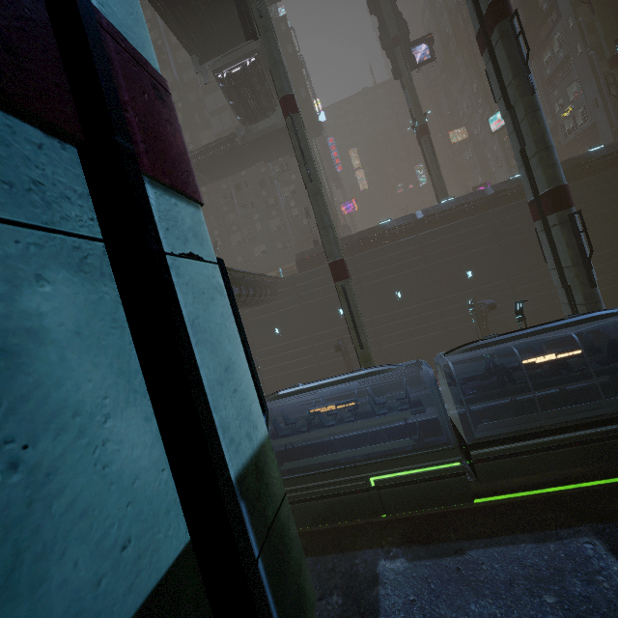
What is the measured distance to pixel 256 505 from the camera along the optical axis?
2104 millimetres

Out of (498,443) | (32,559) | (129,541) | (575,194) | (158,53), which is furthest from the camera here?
(158,53)

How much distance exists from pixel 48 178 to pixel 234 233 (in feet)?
144

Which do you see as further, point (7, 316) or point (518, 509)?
point (518, 509)

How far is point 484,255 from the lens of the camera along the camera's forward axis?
26422mm

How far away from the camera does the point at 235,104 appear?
26.2 meters

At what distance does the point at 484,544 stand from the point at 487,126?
2649 inches

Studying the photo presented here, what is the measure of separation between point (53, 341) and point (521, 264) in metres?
31.5

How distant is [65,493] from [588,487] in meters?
15.9

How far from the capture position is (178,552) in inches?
54.7

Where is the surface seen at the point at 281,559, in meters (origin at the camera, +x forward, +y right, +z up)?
(2.21, -0.20, -1.79)

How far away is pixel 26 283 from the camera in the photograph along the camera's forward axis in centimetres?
111

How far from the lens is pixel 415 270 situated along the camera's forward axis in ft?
90.5

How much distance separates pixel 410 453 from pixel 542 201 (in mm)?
13201

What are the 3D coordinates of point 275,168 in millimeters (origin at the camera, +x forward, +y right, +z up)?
(39906, -4302, 18145)

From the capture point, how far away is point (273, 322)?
30703 millimetres

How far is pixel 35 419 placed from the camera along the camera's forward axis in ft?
3.32

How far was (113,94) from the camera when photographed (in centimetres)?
169

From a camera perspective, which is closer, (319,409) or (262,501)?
(262,501)

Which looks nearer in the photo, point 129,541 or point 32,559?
point 32,559

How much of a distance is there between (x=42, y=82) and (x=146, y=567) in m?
2.12

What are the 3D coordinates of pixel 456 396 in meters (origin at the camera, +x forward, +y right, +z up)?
(12.33, 5.88, -3.49)

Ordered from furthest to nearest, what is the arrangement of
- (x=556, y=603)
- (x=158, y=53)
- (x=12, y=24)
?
(x=158, y=53) > (x=556, y=603) > (x=12, y=24)
